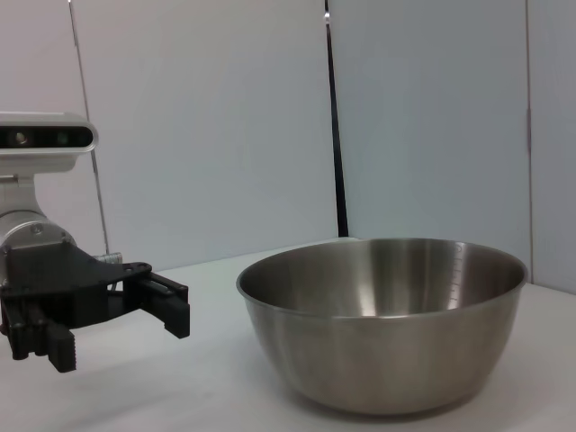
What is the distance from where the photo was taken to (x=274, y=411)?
41.0 centimetres

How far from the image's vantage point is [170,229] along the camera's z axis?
2.848 ft

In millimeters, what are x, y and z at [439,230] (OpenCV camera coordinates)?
(211, 20, 792)

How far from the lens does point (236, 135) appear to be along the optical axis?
897 mm

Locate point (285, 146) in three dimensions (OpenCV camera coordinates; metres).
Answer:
(-0.014, -0.123, 0.944)

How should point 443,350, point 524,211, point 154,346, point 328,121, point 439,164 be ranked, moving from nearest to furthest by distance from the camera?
point 443,350 < point 154,346 < point 524,211 < point 439,164 < point 328,121

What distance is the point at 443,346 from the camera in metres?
0.347

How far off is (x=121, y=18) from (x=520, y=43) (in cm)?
53.5

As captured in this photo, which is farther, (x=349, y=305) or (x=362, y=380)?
(x=349, y=305)

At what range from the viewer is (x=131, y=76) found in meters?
0.805

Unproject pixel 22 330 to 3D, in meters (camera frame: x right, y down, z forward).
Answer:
(-0.163, 0.068, 0.329)

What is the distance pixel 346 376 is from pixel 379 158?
577 millimetres

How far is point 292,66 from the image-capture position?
926mm

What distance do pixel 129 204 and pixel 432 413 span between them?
0.583 m

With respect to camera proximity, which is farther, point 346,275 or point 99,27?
point 99,27

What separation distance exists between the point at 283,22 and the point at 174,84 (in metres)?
0.214

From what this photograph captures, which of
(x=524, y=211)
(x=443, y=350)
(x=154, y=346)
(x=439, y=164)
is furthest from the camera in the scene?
(x=439, y=164)

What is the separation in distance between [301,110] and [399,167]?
0.687ft

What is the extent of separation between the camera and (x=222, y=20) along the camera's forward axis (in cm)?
85.6

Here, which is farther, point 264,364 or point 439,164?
point 439,164

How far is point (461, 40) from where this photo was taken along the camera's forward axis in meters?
0.687

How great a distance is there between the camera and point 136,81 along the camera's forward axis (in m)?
0.809

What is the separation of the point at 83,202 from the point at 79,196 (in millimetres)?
10
